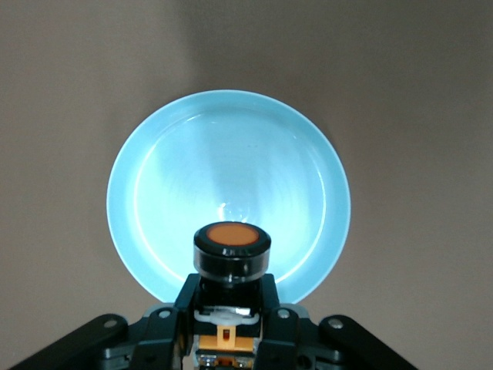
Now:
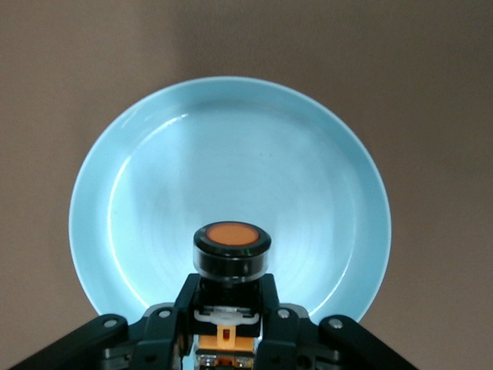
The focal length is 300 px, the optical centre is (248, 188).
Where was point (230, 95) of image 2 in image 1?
[227, 105]
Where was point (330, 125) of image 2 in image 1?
[304, 128]
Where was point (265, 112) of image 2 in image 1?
[254, 118]
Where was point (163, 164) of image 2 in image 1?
[176, 159]
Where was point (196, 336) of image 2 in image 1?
moved
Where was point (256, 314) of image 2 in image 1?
moved
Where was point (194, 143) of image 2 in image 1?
[200, 142]
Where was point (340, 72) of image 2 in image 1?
[313, 85]
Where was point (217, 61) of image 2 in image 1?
[217, 78]
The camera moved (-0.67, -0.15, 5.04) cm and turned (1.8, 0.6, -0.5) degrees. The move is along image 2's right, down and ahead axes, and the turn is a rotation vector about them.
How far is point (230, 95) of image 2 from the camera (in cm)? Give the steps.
In image 1: (227, 105)
Lens distortion: small
With the camera's turn undone = (227, 105) rotated by (-1.8, -0.6, 0.5) degrees = (225, 115)
Parallax in y = 115 - 95 = 20 px
Pixels from centre = 115 - 188 = -73 px
Depth = (focal length * move down - pixels from centre * move ahead) / parallax = (300 * (-0.15) - (-73) * 5.04) / 20 = (-45 - (-367.92)) / 20 = 322.92 / 20 = 16.1 cm
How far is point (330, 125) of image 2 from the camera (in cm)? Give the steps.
In image 1: (304, 128)
Lens distortion: small
With the camera's turn undone = (304, 128) rotated by (-1.8, -0.6, 0.5) degrees = (301, 138)
Parallax in x = 301 - 330 = -29 px
Pixels from centre = 301 - 248 = 53 px
Depth = (focal length * move right - pixels from centre * move ahead) / parallax = (300 * (-0.67) - 53 * 5.04) / (-29) = (-201 - 267.12) / (-29) = -468.12 / (-29) = 16.1 cm
